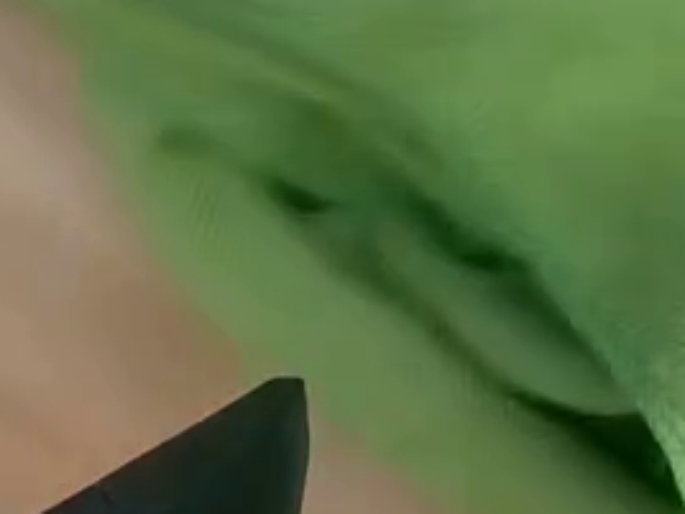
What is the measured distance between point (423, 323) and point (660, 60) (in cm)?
6.8

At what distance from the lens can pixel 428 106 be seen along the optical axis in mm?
141

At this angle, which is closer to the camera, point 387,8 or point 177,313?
point 387,8

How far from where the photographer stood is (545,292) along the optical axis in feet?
0.499

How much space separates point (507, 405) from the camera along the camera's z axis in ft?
0.546

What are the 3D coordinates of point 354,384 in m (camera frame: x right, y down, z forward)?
(0.003, 0.027, 0.176)

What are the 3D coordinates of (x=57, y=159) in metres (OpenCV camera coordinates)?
(-0.059, -0.020, 0.185)

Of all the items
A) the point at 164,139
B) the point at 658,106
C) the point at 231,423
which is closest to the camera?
the point at 231,423

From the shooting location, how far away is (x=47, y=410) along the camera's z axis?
7.43 inches

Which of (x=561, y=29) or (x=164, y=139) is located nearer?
(x=561, y=29)

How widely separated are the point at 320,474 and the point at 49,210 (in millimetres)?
82

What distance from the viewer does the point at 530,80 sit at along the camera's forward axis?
0.138 m

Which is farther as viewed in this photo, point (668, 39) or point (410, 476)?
point (410, 476)

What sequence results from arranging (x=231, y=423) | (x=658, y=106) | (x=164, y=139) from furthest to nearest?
(x=164, y=139) > (x=658, y=106) > (x=231, y=423)

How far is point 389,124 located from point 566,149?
0.032 metres

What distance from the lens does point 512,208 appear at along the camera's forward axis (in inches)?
5.44

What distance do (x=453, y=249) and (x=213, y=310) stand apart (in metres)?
0.056

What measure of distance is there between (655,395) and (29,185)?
0.440ft

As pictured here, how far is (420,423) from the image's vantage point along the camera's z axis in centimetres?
17.4

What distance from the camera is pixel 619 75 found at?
137 millimetres

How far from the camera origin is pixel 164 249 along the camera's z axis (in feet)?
0.597

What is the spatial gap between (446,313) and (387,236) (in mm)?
19

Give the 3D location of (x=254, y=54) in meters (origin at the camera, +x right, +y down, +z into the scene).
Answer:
(-0.015, -0.037, 0.156)
